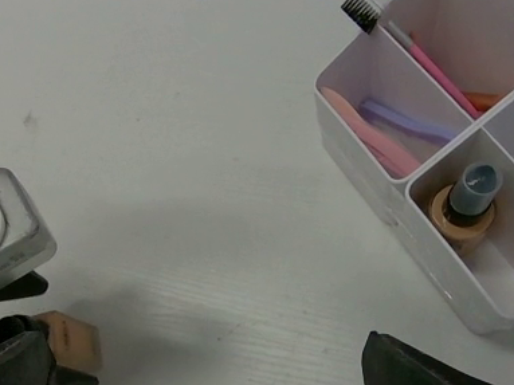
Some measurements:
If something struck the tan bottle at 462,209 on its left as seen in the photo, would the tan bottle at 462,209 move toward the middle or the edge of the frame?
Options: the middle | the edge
the edge
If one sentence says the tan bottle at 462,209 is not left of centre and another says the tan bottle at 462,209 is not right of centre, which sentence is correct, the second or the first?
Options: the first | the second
the first
